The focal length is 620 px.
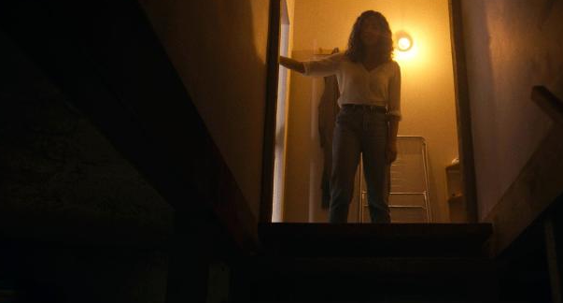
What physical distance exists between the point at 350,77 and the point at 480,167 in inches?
37.8

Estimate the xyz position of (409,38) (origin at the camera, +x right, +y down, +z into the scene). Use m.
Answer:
(1.17, -1.03, 5.52)

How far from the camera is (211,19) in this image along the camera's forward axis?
1.99 m

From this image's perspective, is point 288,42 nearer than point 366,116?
No

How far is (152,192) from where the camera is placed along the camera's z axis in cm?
217

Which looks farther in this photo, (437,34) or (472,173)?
(437,34)

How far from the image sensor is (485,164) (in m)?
3.00

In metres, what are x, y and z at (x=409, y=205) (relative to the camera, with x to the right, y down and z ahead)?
(1.07, 0.45, 5.11)

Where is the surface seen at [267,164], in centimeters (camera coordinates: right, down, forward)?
(-7, 6, 317)

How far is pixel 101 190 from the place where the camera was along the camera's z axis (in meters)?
2.19

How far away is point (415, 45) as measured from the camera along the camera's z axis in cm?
554

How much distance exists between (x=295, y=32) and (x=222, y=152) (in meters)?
3.63

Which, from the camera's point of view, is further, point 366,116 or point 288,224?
point 366,116

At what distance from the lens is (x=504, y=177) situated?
102 inches

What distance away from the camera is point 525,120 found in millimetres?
2237

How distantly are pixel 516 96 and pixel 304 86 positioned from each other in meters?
3.21

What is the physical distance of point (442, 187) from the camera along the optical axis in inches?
204

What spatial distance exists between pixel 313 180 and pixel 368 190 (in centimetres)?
164

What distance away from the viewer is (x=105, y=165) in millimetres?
1960

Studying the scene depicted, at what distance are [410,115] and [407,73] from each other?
41 cm

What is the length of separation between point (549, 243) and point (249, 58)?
59.4 inches

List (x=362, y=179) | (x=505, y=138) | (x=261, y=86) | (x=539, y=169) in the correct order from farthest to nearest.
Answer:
(x=362, y=179)
(x=261, y=86)
(x=505, y=138)
(x=539, y=169)

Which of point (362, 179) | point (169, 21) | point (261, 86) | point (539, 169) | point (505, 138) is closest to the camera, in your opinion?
point (169, 21)
